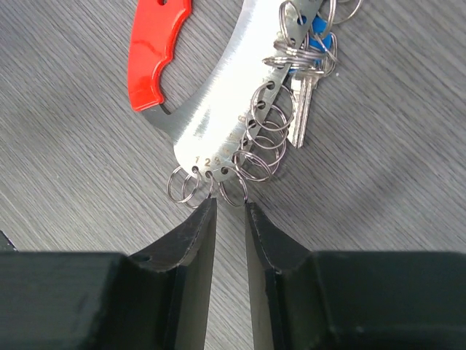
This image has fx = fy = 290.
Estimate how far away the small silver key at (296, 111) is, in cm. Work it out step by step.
Real span: about 3.3 cm
Edges: (289, 141), (306, 72)
Span in pixels = sqrt((306 - 289)^2 + (141 - 72)^2) = 71 px
Depth = focal length * real span / span in pixels = 290 * 3.3 / 71 = 13.5 cm
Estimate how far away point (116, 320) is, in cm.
3.5
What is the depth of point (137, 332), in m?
0.043
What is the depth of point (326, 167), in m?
0.139
